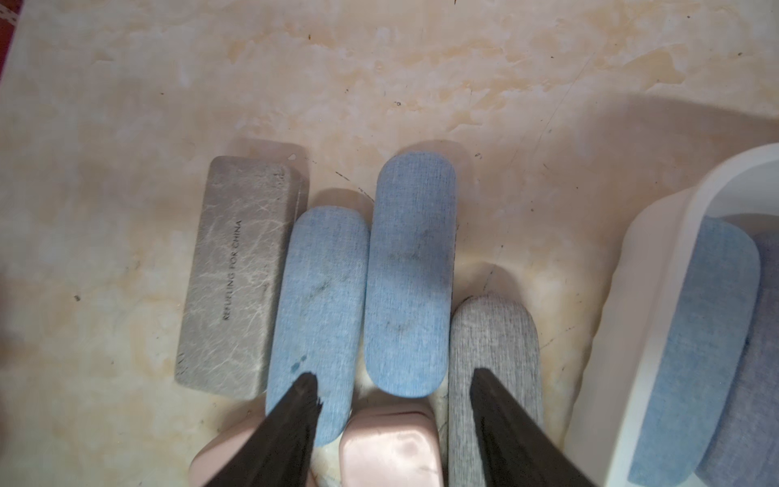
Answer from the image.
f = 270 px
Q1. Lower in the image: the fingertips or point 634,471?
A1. point 634,471

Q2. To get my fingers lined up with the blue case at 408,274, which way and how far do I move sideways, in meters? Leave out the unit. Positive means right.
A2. +0.011

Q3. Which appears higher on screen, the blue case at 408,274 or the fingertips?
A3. the blue case at 408,274

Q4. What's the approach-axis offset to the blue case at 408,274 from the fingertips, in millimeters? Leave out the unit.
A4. 93

